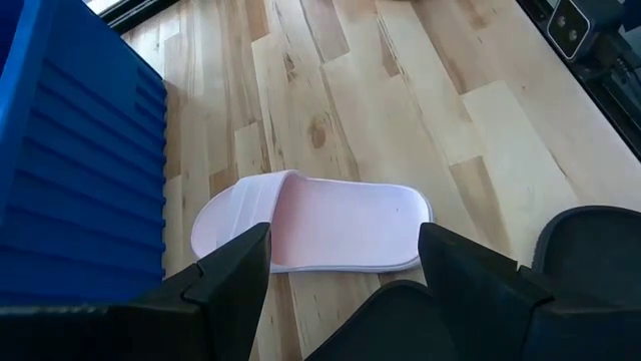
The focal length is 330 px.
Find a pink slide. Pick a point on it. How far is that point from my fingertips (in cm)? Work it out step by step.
Where the fingertips would meet: at (353, 240), depth ≈ 11.0 cm
Pink slide: at (346, 224), depth ≈ 29.3 cm
Forward = object depth - fingertip depth = 29.3 - 11.0 = 18.3 cm
Right of the fingertips ≈ 1.1 cm
Down from the fingertips ≈ 1.8 cm
Distance = √(forward² + right² + down²) = √(18.3² + 1.1² + 1.8²) = 18.4 cm
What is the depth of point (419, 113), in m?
0.334
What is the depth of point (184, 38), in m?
0.547
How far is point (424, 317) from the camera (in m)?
0.252
